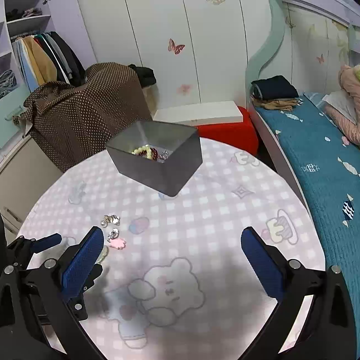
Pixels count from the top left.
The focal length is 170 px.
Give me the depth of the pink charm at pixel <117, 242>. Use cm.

21.2

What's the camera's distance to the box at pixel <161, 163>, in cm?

21.1

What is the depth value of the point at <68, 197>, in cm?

30.3

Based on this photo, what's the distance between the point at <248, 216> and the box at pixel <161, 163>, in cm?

13.3

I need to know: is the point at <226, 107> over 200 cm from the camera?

No.

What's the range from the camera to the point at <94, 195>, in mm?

294

